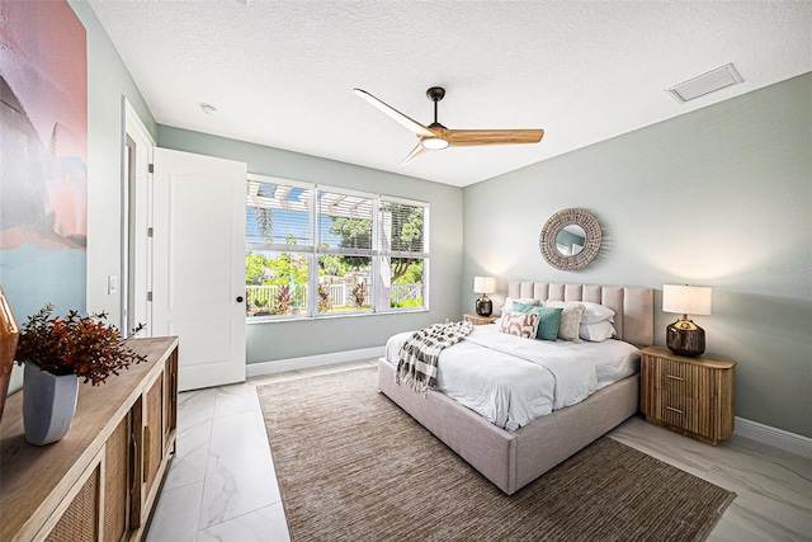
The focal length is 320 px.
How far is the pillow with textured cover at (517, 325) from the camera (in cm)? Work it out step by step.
Edge pixels: (500, 325), (538, 325)
True span ~ 37.7 cm
Apparent span = 538 - 500 = 38 px
Distance = focal length * true span / apparent span = 320 * 37.7 / 38 = 317.5 cm
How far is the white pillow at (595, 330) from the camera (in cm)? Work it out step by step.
Edge pixels: (579, 334), (615, 329)
True span ~ 35.6 cm
Apparent span = sqrt((615 - 579)**2 + (334 - 329)**2) = 36 px
Distance = focal length * true span / apparent span = 320 * 35.6 / 36 = 316.4 cm
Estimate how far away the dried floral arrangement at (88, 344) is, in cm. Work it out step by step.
Edge pixels: (22, 326), (147, 361)
True span ~ 36.7 cm
Apparent span = sqrt((147 - 22)**2 + (361 - 326)**2) = 130 px
Distance = focal length * true span / apparent span = 320 * 36.7 / 130 = 90.3 cm
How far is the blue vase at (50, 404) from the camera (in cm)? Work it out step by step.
Edge pixels: (35, 365), (35, 445)
True span ~ 21.6 cm
Apparent span = 445 - 365 = 80 px
Distance = focal length * true span / apparent span = 320 * 21.6 / 80 = 86.4 cm
